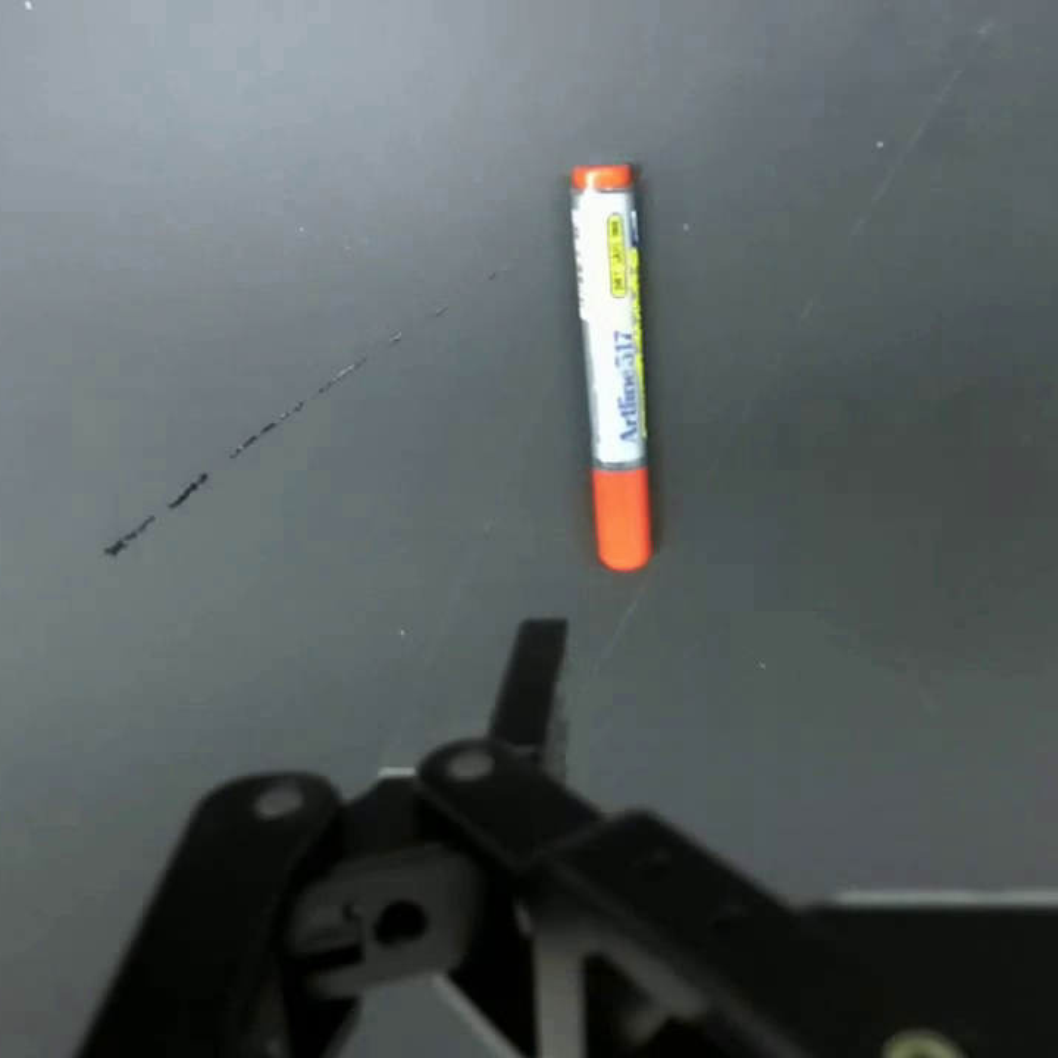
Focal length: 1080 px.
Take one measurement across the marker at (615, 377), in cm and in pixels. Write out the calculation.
Real span ≈ 12.9 cm
Endpoints: (600, 166), (630, 569)
Apparent span = √((630 - 600)² + (569 - 166)²) = 404 px
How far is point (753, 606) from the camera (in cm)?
38.7
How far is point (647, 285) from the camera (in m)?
0.341
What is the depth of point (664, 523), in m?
0.373
